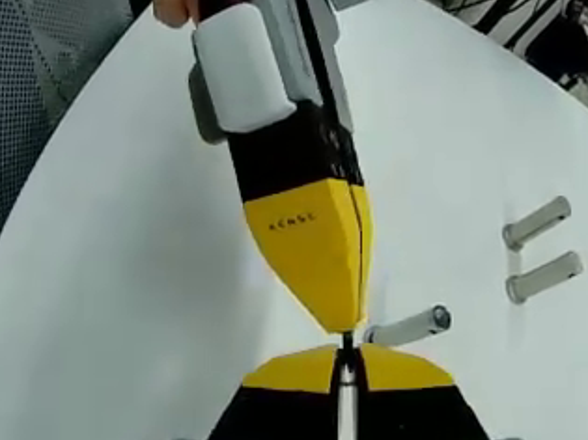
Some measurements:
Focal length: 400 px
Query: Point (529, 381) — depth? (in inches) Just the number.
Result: 10.0
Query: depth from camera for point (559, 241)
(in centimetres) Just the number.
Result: 34.0
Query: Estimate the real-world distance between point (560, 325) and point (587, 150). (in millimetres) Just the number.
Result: 330
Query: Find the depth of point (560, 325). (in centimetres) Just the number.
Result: 29.0
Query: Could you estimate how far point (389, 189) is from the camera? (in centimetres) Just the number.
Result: 28.7
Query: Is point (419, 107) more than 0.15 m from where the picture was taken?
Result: Yes
